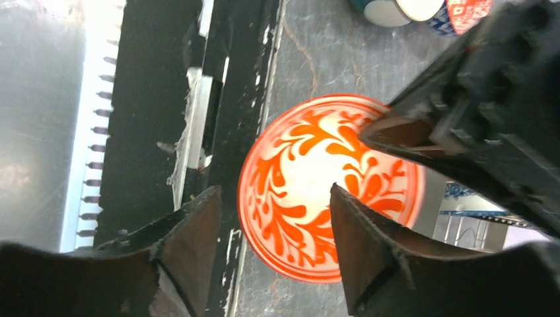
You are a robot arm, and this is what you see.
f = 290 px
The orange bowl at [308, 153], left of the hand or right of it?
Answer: Right
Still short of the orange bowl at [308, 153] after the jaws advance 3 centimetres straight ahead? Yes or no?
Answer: Yes
